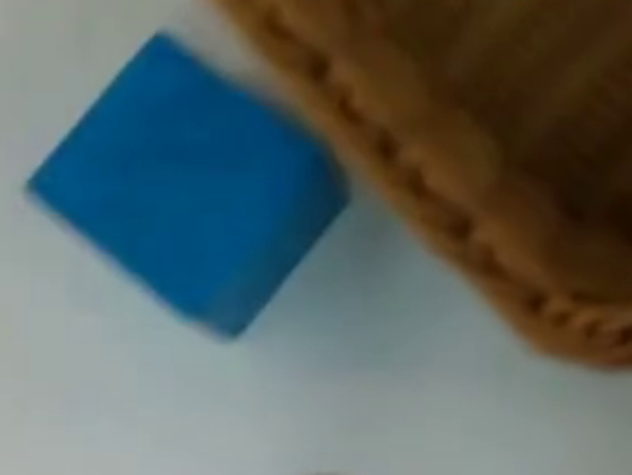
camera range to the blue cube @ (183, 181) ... 0.307m
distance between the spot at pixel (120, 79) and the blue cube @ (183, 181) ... 0.029m
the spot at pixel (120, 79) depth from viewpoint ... 0.315m
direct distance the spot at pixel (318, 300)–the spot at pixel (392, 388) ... 0.029m
